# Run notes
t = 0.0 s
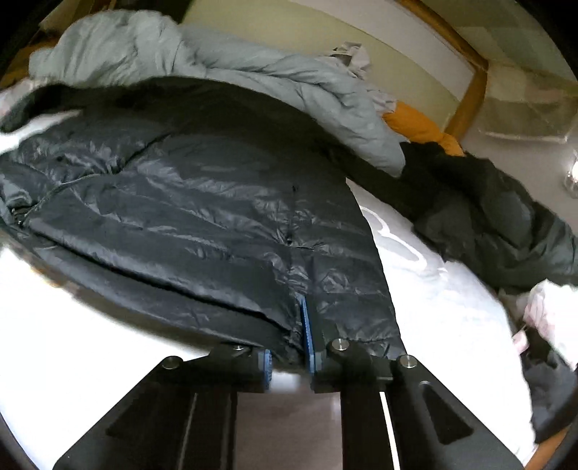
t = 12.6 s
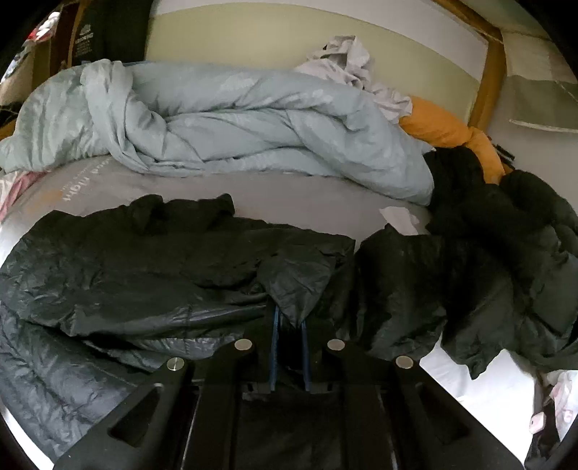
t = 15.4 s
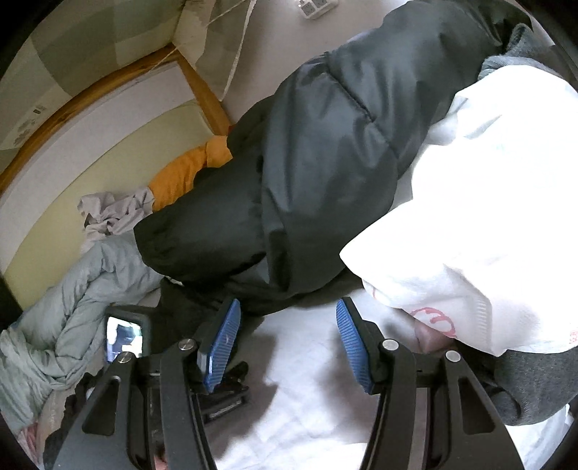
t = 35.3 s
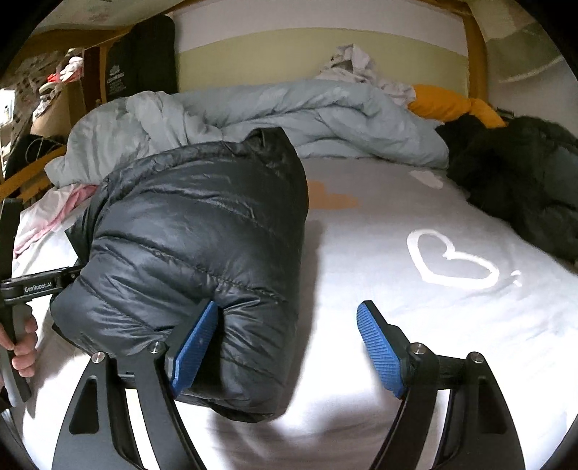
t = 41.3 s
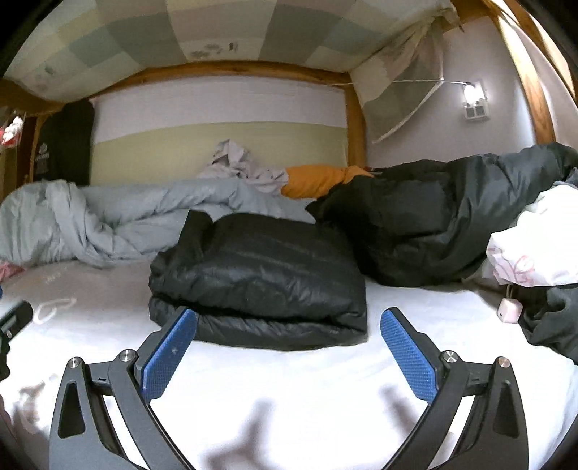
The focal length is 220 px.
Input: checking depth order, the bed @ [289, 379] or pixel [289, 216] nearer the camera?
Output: The bed @ [289, 379], by the look of it.
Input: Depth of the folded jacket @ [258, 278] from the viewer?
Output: Approximately 23.0 centimetres.
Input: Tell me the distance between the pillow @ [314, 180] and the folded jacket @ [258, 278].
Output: Roughly 77.2 centimetres.
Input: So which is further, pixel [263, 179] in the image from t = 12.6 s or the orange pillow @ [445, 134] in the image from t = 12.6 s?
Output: The orange pillow @ [445, 134] in the image from t = 12.6 s, by depth.
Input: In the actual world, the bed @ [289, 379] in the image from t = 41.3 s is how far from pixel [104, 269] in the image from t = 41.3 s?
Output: About 63.6 centimetres.
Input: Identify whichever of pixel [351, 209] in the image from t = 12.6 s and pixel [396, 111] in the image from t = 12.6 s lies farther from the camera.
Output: Looks like pixel [396, 111] in the image from t = 12.6 s.
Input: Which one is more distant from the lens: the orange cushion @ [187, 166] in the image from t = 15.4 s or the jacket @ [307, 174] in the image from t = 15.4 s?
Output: My answer is the orange cushion.
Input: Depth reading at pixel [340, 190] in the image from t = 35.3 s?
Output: The camera is 40.7 centimetres from pixel [340, 190] in the image from t = 35.3 s.
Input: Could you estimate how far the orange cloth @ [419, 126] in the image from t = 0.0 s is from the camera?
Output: Estimated at 71.2 centimetres.
